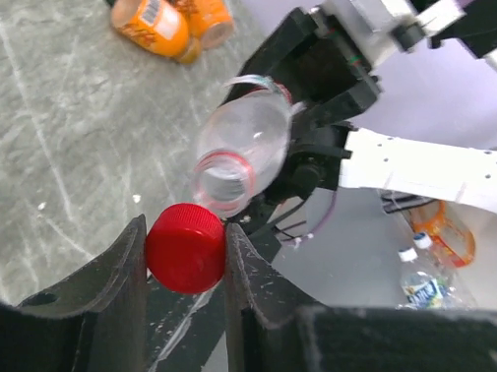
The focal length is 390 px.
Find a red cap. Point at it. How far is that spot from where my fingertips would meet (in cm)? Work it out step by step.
Where the fingertips would meet: at (192, 229), depth: about 14.9 cm
Red cap: at (185, 242), depth: about 11.8 cm
Ahead = object depth - fingertip depth = 11.8 - 14.9 = -3.1 cm
Right of the fingertips: about -0.1 cm
Down from the fingertips: about 0.0 cm
Straight-line distance = sqrt(ahead^2 + right^2 + down^2) = sqrt((-3.1)^2 + (-0.1)^2 + 0.0^2) = 3.1 cm
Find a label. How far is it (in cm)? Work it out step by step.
Position in the image: (426, 296)
Edge pixels: (410, 300), (442, 291)
Size in the image = sqrt((442 - 410)^2 + (300 - 291)^2) = 33 px
True size: about 5.7 cm
Depth = focal length * true size / size in the image = 390 * 5.7 / 33 = 67.4 cm
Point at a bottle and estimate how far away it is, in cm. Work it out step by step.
Position in the image: (142, 14)
Edge pixels: (141, 46), (174, 8)
Size in the image = sqrt((174 - 141)^2 + (46 - 8)^2) = 50 px
True size: about 6.2 cm
Depth = focal length * true size / size in the image = 390 * 6.2 / 50 = 48.4 cm
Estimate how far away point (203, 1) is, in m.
0.542
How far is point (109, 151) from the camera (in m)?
0.443
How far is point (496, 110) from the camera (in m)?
0.632
